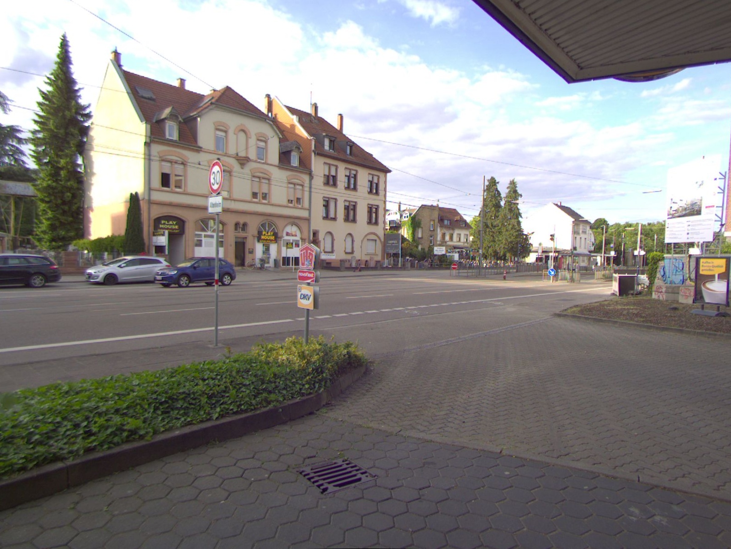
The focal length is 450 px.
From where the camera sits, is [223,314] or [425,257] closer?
[223,314]

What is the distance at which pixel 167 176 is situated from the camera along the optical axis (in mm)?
34000

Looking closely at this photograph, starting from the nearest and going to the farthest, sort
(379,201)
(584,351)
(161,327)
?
(584,351)
(161,327)
(379,201)

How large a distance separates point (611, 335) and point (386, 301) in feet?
27.7

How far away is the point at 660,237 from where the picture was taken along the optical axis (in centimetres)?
1937

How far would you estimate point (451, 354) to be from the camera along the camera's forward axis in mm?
8061

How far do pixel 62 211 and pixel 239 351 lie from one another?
4115cm

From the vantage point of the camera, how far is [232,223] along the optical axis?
3825cm

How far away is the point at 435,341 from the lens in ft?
30.7

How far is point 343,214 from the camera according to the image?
2034 inches

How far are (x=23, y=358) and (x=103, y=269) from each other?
62.0ft

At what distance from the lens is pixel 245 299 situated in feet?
52.4

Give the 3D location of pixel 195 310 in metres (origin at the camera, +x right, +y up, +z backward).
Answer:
(-4.92, -1.01, -12.98)

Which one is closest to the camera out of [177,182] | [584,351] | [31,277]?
[584,351]

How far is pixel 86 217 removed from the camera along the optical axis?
130ft

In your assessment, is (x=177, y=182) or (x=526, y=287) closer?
(x=526, y=287)

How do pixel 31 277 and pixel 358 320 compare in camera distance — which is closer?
pixel 358 320

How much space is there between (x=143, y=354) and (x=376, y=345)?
4212mm

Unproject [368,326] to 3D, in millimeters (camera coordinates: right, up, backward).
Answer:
(63, -1265, -11422)

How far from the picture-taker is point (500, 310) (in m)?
15.1

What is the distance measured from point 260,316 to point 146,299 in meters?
5.01

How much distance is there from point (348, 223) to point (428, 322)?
38.0m

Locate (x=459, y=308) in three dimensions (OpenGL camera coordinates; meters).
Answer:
(3.22, -1.13, -15.43)
